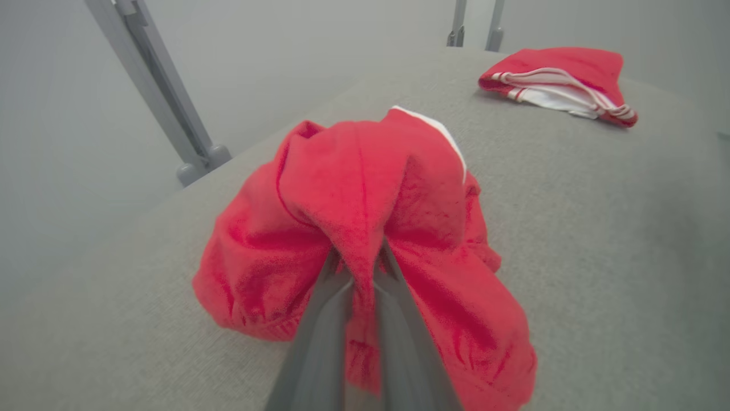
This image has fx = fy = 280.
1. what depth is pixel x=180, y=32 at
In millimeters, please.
462 mm
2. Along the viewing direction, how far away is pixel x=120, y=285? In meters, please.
0.215 m
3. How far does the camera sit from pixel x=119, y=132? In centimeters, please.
45.0 cm
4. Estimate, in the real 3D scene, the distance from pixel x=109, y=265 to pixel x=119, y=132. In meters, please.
0.328 m
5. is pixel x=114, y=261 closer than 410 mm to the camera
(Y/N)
Y
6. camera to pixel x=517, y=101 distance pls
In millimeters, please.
349 mm
